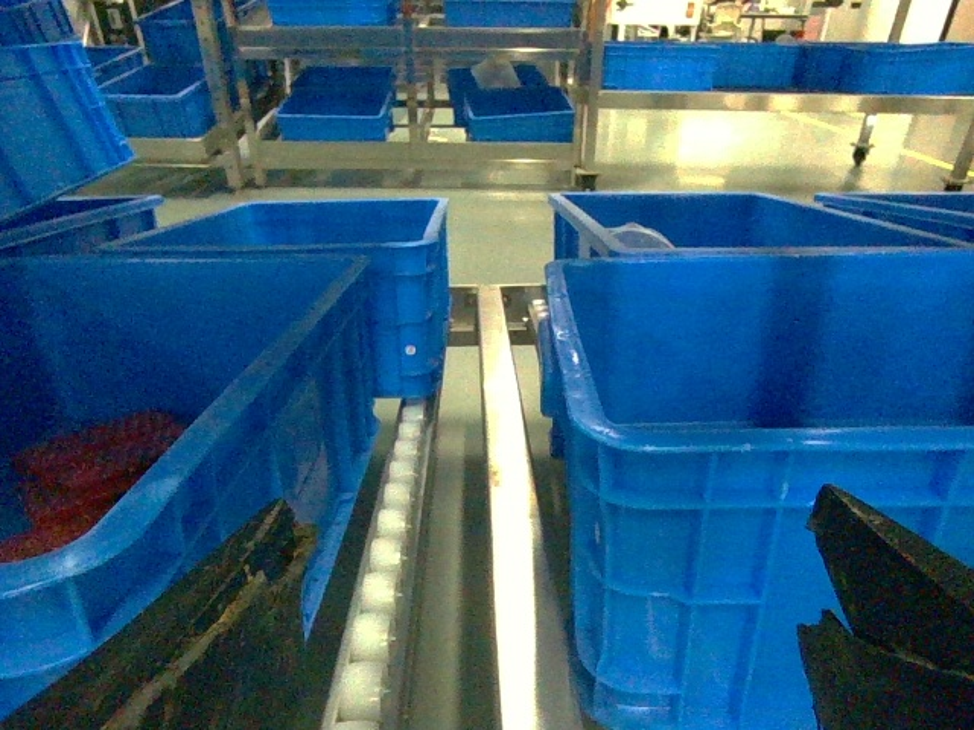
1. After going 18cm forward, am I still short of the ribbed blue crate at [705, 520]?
No.
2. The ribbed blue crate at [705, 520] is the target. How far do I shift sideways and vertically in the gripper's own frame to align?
It's 7.0cm to the right and 9.6cm down in the gripper's frame.
